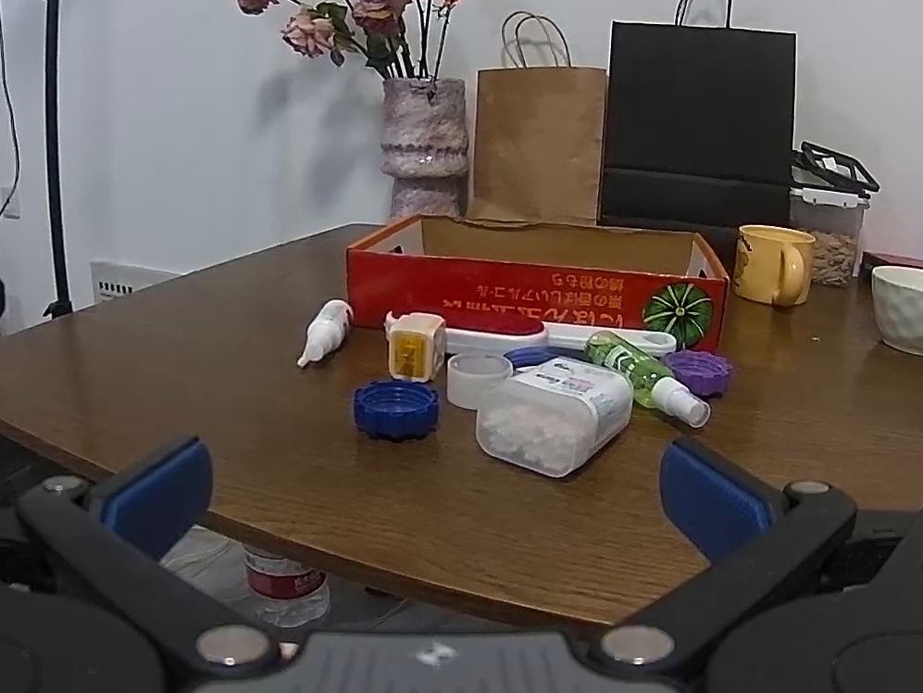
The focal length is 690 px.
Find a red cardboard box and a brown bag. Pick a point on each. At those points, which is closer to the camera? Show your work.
Red cardboard box: pixel (439, 266), depth ≈ 58.1 cm
Brown bag: pixel (537, 123), depth ≈ 96.9 cm
Depths: 58.1 < 96.9
Answer: red cardboard box
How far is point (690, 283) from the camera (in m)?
0.533
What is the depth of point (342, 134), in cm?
117.6
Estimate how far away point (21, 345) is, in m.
0.541
